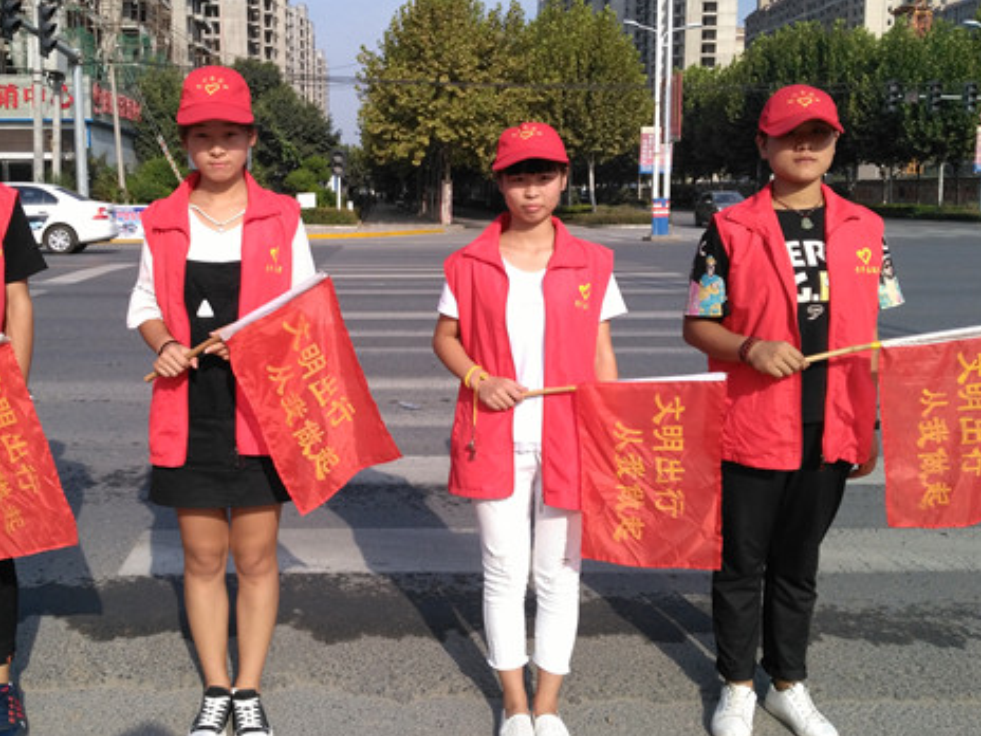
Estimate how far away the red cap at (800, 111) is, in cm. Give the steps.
Endpoints: (758, 122), (839, 116)
True size ≈ 19.9 cm
Size in pixels = √((839 - 758)² + (122 - 116)²) = 81 px
Focal length ≈ 1030 px
Depth = focal length · true size / size in pixels = 1030 · 19.9 / 81 = 253.0 cm
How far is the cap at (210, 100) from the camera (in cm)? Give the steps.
Endpoints: (176, 116), (254, 116)
True size ≈ 18.3 cm
Size in pixels = 254 - 176 = 78 px
Depth = focal length · true size / size in pixels = 1030 · 18.3 / 78 = 241.7 cm
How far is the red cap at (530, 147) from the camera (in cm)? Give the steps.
Endpoints: (491, 166), (569, 157)
True size ≈ 19.0 cm
Size in pixels = √((569 - 491)² + (166 - 157)²) = 79 px
Depth = focal length · true size / size in pixels = 1030 · 19.0 / 79 = 247.7 cm
